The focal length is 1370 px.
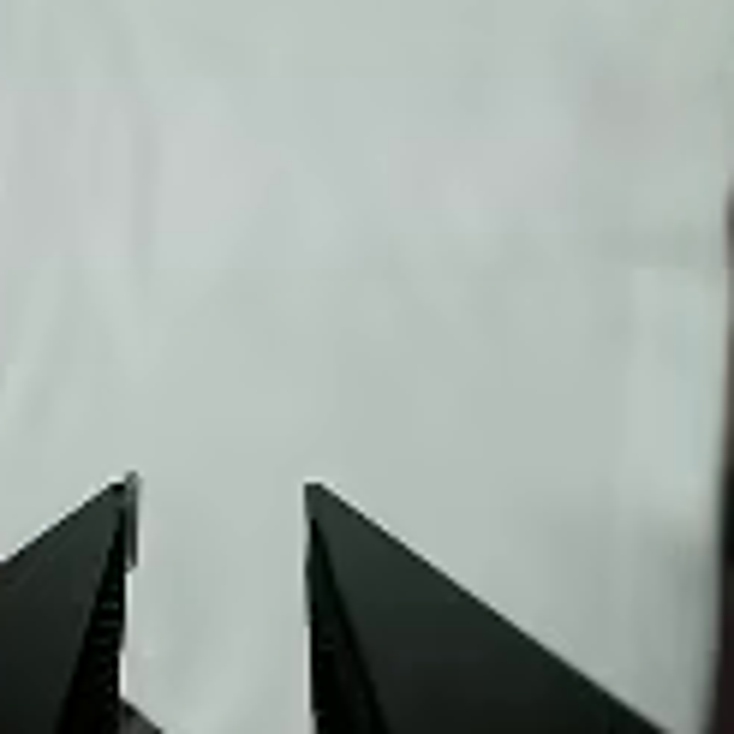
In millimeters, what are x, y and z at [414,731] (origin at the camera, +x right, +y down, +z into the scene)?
(5, 36, 136)

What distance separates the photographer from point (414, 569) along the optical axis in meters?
0.167

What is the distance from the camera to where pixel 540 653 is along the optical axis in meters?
0.146

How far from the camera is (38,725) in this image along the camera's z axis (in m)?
0.138

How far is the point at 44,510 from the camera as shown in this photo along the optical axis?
443mm

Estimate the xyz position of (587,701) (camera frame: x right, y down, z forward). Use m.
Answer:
(0.021, 0.032, 0.136)

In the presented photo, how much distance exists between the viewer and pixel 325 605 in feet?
0.588

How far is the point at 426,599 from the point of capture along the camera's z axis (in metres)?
0.157

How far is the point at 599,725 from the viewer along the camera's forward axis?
132 mm

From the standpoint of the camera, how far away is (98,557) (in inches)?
6.56

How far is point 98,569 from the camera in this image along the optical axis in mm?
165

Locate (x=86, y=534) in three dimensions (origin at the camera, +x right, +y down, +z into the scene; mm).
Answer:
(-36, 22, 173)
